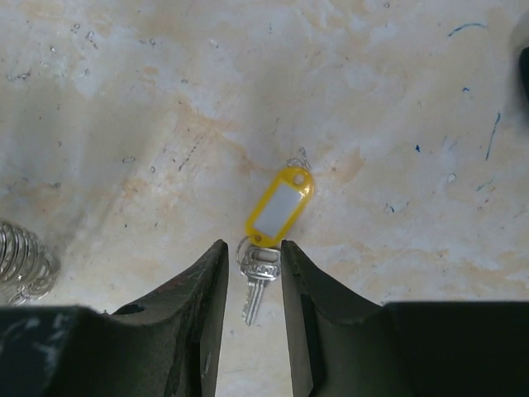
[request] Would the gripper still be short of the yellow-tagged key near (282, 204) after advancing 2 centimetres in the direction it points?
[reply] yep
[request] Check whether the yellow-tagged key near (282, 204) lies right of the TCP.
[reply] yep
